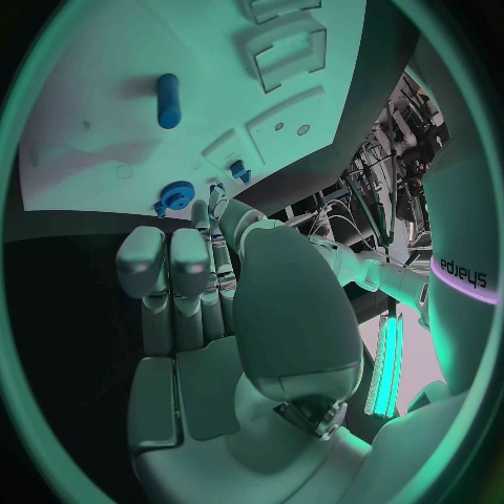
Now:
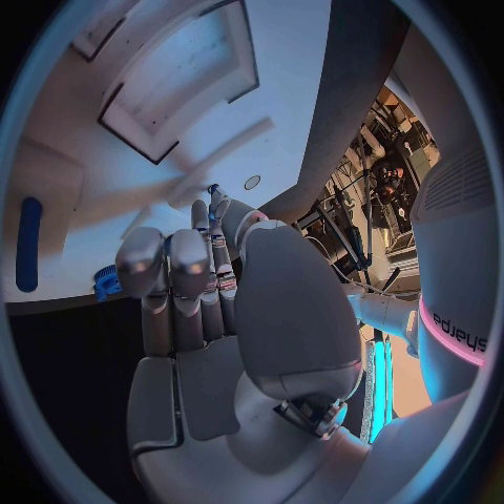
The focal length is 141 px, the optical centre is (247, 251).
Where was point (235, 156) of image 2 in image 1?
[299, 106]
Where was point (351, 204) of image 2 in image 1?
[378, 186]
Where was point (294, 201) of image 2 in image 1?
[327, 162]
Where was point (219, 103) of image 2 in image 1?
[304, 71]
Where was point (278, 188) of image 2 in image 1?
[318, 143]
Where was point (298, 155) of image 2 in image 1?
[336, 118]
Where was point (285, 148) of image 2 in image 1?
[328, 109]
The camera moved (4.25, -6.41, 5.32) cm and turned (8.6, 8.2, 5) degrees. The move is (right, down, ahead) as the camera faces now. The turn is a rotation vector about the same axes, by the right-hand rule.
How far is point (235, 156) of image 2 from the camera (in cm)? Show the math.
In image 1: (299, 106)
Lens distortion: too large to triangulate
Depth ≈ 11.2 cm
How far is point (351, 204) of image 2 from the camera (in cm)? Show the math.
In image 1: (378, 186)
Lens distortion: too large to triangulate
Depth ≈ 119.3 cm
